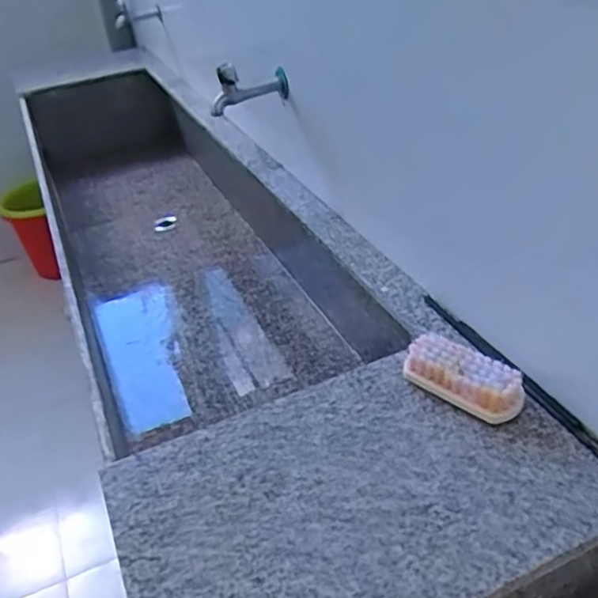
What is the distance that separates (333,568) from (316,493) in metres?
0.067

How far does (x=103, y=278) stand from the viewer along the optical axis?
1236 millimetres

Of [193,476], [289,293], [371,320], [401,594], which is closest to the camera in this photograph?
[401,594]

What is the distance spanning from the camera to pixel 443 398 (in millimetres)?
579

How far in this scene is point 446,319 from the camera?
2.232 feet

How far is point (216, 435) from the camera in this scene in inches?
22.68

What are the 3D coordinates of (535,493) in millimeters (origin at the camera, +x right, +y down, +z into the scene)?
(190, 156, 494)

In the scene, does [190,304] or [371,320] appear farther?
[190,304]

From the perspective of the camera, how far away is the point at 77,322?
764 millimetres

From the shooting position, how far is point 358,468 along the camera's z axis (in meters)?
0.528

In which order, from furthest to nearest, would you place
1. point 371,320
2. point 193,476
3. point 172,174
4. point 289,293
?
1. point 172,174
2. point 289,293
3. point 371,320
4. point 193,476

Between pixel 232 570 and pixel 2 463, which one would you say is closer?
pixel 232 570

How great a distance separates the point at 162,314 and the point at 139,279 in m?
0.162

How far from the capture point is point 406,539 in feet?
1.552

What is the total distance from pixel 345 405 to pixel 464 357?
12.1 cm

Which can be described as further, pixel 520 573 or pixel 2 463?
pixel 2 463

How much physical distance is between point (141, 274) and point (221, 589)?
86.9 cm

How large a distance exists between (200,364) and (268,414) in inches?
16.63

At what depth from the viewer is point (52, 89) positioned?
148.2 cm

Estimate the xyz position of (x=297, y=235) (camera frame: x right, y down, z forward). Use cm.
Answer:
(-0.2, -10.6, 102.7)

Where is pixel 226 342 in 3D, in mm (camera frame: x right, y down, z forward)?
(-122, 74, 1037)

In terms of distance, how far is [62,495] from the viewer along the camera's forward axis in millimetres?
1564

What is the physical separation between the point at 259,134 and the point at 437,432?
58.5 cm
